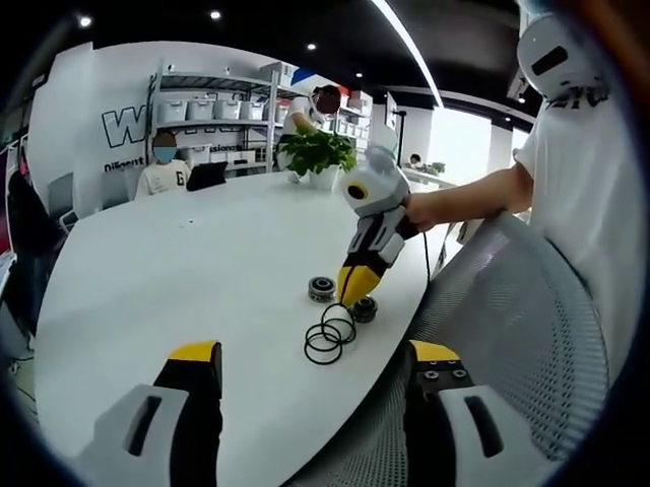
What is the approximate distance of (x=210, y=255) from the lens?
15.40 inches

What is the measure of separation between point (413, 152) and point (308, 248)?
18.771ft

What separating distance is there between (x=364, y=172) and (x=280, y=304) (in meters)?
0.208

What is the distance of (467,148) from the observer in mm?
4125

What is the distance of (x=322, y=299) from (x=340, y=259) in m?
0.138

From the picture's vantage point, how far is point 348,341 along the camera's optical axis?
0.800 feet

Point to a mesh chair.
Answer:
[508, 335]

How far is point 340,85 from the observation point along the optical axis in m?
3.862

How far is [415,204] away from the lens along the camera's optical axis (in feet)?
0.891

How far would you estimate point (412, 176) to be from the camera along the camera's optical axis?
3344 millimetres

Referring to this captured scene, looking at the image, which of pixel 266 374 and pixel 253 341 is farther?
pixel 253 341

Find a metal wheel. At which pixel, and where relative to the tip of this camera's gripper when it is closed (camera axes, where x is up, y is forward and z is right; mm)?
(322, 288), offset (-2, 192, -1)

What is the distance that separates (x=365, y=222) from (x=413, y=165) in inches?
193.21

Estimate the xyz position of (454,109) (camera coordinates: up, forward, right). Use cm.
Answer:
(363.0, 395.3, 352.4)

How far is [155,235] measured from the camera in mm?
443

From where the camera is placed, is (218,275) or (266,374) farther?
(218,275)

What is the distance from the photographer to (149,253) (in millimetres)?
367

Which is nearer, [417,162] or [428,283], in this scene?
[428,283]

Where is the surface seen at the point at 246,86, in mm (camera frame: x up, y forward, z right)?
(2120, 2132, -984)
